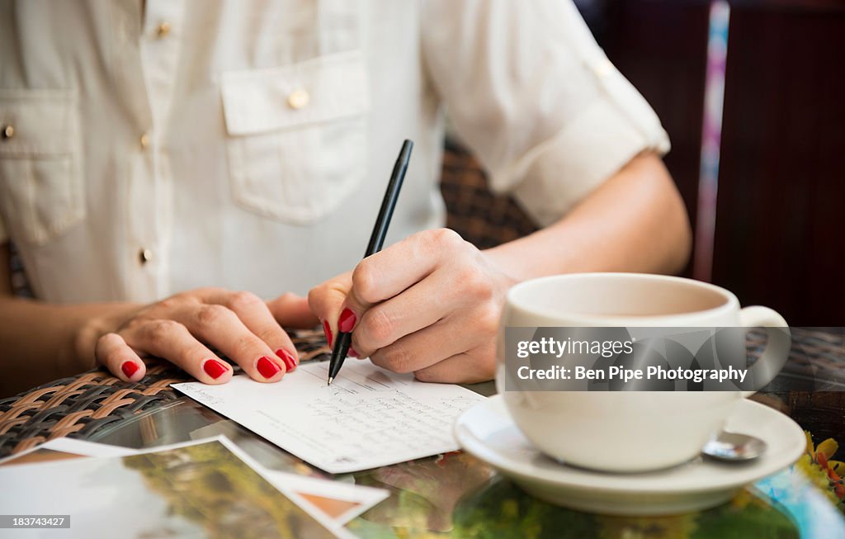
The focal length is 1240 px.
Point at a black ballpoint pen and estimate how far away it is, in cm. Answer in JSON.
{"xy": [375, 244], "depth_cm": 76.5}
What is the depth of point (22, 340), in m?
1.044
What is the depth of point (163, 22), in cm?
101.2
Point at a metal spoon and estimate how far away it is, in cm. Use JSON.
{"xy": [734, 446], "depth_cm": 54.2}
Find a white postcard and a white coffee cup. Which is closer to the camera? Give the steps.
White postcard: at (343, 413), depth ≈ 66.3 cm
White coffee cup: at (625, 412), depth ≈ 50.6 cm
Compare the depths: 50.6 < 66.3
Closer to the camera: white coffee cup
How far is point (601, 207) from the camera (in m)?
1.025
